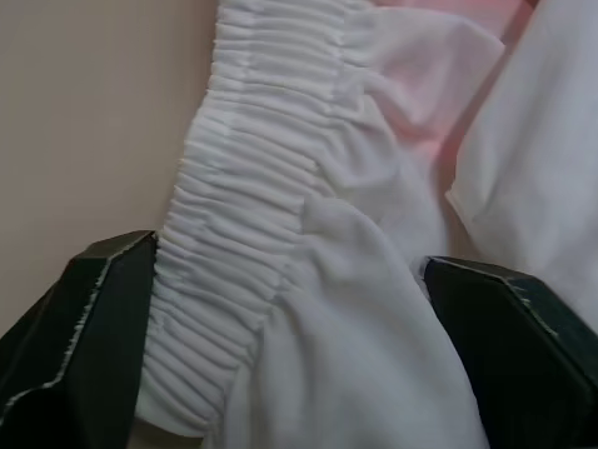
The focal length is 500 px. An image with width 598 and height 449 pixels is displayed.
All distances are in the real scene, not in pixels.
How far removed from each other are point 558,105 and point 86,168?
9.4cm

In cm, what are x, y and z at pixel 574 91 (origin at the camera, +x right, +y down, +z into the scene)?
(5.3, -2.6, 10.0)

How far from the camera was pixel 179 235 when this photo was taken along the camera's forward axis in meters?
0.09

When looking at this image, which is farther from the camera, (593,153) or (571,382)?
(593,153)

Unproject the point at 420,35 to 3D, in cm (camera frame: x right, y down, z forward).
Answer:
(2.4, -3.8, 10.2)

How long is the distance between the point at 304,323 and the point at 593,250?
0.05m

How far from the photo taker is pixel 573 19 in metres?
0.10

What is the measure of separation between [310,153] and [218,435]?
53 millimetres

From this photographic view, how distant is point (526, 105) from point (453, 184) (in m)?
0.02

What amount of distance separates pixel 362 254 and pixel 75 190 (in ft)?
0.19

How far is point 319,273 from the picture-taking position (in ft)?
0.29

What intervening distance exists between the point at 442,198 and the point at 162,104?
6.1 cm

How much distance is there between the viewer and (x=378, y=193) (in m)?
0.10

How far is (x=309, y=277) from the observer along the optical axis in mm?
90

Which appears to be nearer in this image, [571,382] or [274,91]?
[571,382]

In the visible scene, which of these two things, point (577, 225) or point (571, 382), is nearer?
point (571, 382)

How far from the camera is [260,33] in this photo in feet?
0.31

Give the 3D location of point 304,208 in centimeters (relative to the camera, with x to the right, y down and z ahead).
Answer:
(0.1, -0.3, 9.2)

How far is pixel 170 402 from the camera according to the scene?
3.30 inches

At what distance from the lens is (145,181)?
9.7 centimetres

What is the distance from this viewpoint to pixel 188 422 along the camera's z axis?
8.3 cm
